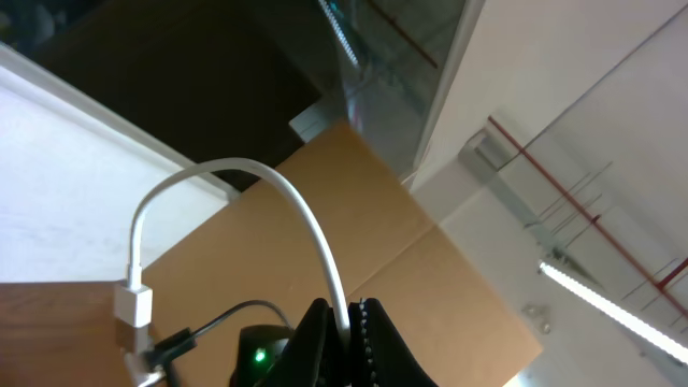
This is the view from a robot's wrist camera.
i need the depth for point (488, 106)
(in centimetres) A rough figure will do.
249 cm
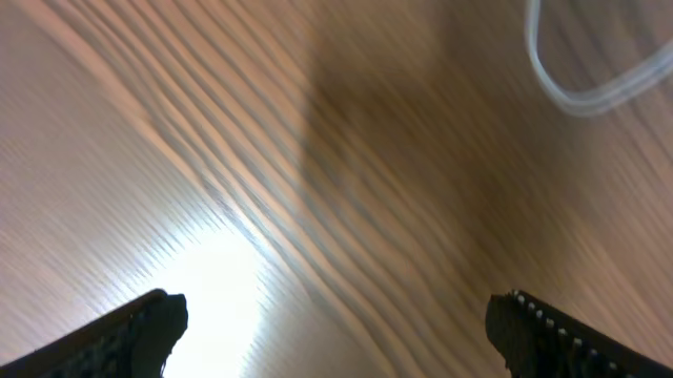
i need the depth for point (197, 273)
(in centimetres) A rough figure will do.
19 cm
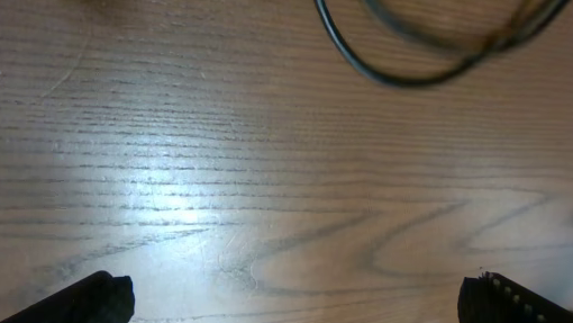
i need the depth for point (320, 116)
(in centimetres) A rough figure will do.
20 cm
